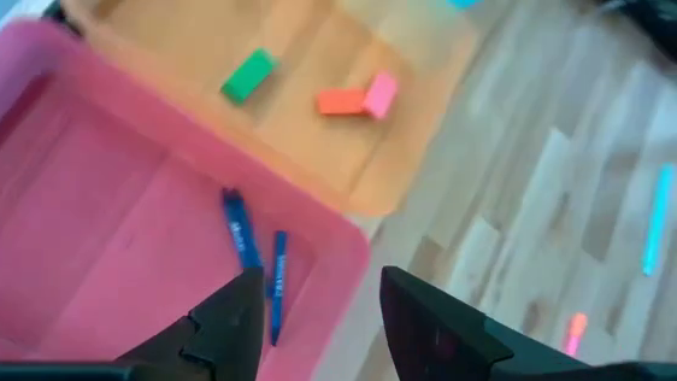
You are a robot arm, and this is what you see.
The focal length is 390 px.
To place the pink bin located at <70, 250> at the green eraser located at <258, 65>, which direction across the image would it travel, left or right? Right.
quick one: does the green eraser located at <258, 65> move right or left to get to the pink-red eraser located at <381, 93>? Right.
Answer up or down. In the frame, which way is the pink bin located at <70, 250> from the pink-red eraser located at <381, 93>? Down.
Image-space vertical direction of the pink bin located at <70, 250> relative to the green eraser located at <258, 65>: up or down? Down.
